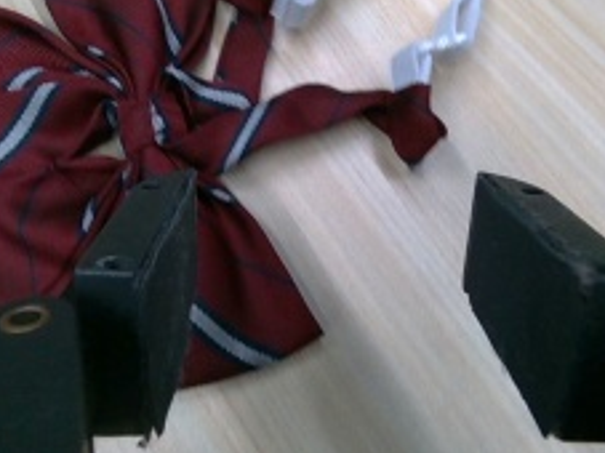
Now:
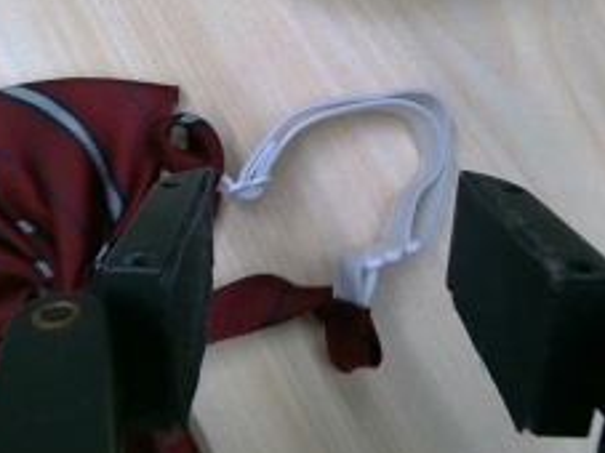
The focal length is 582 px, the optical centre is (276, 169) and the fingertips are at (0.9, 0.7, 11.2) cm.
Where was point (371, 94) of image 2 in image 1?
out of view
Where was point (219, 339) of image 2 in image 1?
[279, 145]
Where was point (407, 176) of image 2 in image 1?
[442, 6]
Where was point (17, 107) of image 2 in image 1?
out of view
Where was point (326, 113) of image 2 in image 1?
out of view
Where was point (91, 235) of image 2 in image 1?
[159, 54]
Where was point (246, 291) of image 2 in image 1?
[299, 100]
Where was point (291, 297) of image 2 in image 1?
[343, 101]
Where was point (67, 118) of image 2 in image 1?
out of view
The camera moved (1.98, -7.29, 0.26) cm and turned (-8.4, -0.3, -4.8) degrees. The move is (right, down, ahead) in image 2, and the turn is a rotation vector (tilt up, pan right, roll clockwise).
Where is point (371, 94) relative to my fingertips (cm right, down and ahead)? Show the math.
Same point in image 1: out of view, so can't triangulate
Estimated depth ≈ 16.2 cm
Right of the camera = (x - centre x) * depth / focal length = (371 - 276) * 16.2 / 582 = 2.6 cm
Down from the camera = (y - centre y) * depth / focal length = (94 - 169) * 16.2 / 582 = -2.1 cm
From the fingertips = (right, down, depth) - fingertips = (2.6, -2.1, 16.2) - (0.9, 0.7, 11.2) = (1.7, -2.8, 5.0) cm
Is that point where the fingertips would close? no
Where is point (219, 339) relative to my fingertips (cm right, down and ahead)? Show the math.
Same point in image 1: (279, 145)
Lens distortion: small
Without the rotation = (279, 145) rotated by (8.4, 0.3, 4.8) degrees = (288, 59)
Shift in y = 59 - 339 = -280 px
Pixels from centre = 59 - 169 = -110 px
Depth = (focal length * move down - pixels from centre * move ahead) / shift = (582 * (-7.29) - (-110) * 0.26) / (-280) = (-4242.78 - (-28.6)) / (-280) = -4214.18 / (-280) = 15.1 cm
Right of the camera = (x - centre x) * depth / focal length = (219 - 276) * 15.1 / 582 = -1.5 cm
Down from the camera = (y - centre y) * depth / focal length = (339 - 169) * 15.1 / 582 = 4.4 cm
From the fingertips = (right, down, depth) - fingertips = (-1.5, 4.4, 15.1) - (0.9, 0.7, 11.2) = (-2.4, 3.7, 3.9) cm
Is that point where the fingertips would close? no
